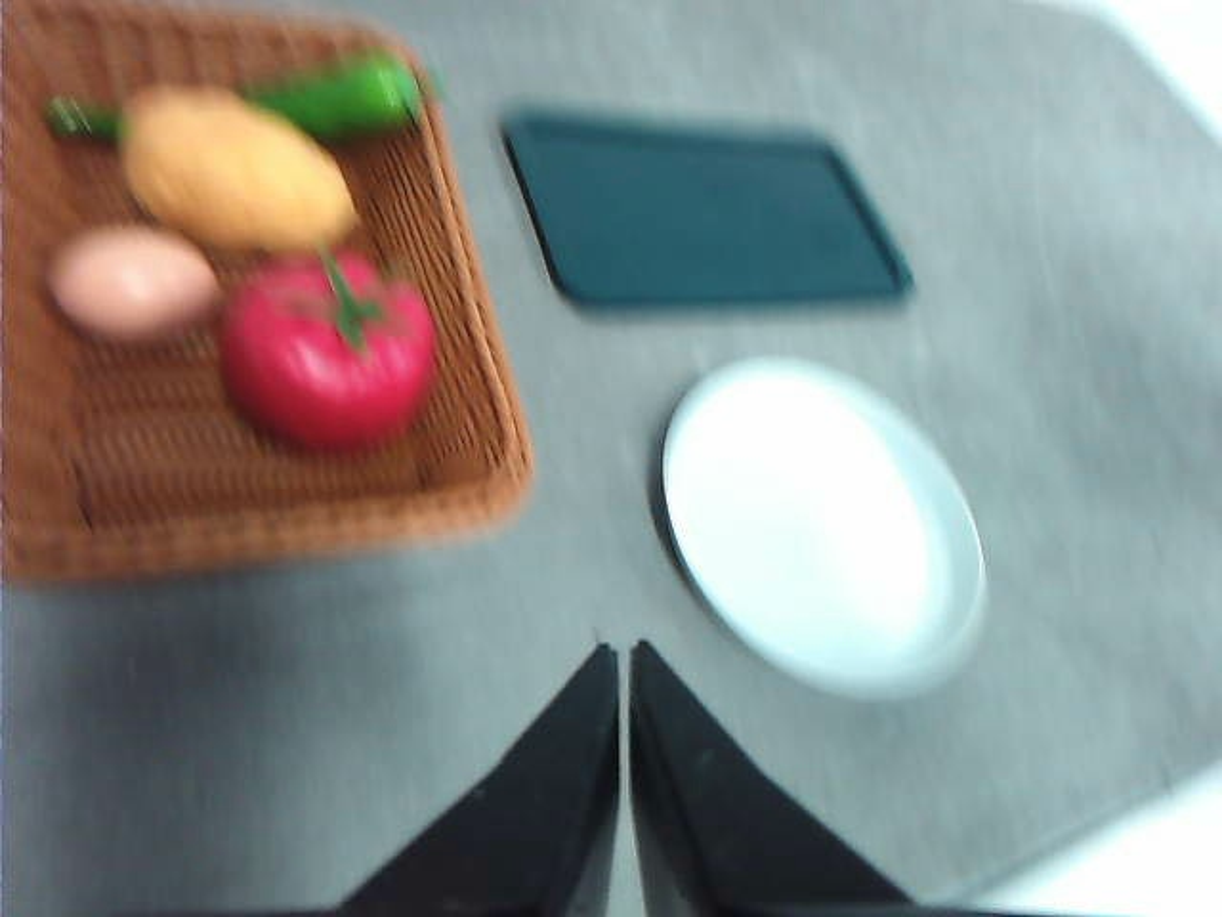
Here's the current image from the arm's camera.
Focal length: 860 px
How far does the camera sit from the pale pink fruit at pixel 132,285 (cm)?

around 34.6 cm

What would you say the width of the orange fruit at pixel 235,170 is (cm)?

around 6.4 cm

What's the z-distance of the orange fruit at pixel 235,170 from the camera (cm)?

around 36.6 cm

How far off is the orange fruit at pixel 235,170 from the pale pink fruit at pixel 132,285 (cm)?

around 6.4 cm

